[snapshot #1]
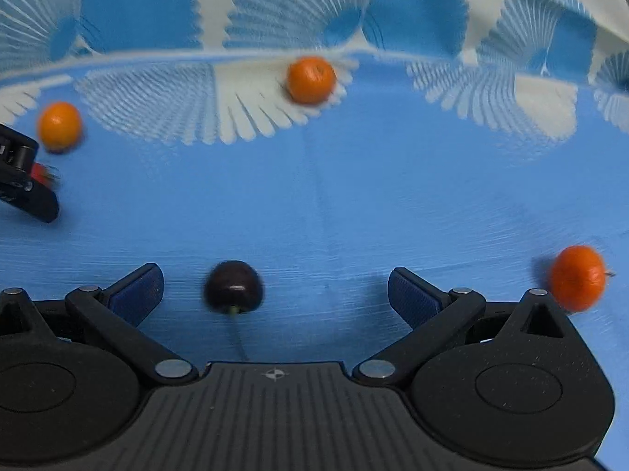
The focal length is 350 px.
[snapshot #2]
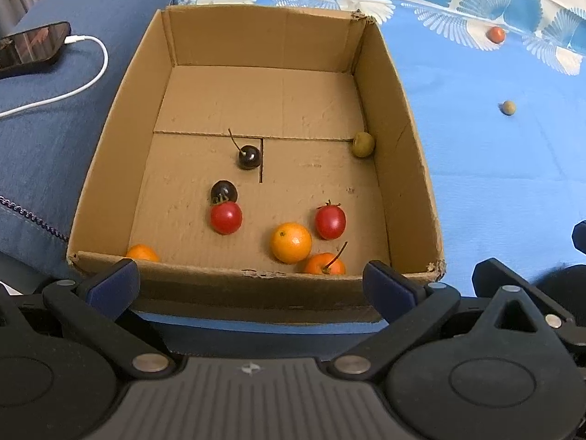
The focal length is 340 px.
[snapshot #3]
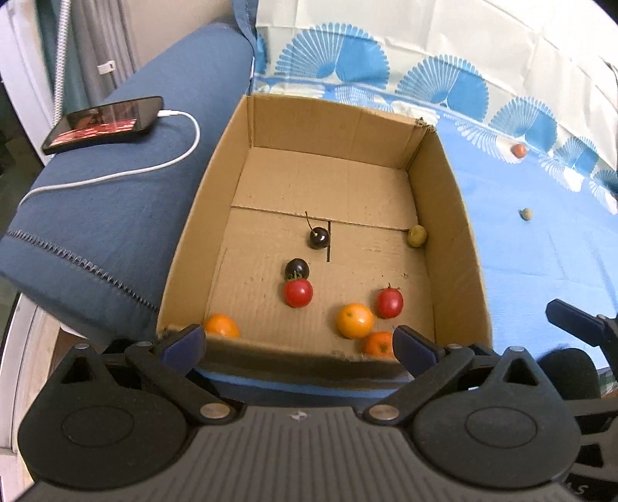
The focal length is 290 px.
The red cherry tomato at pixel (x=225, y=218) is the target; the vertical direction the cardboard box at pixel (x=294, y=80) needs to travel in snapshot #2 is down.
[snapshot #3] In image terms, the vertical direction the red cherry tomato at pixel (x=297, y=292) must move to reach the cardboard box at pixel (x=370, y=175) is up.
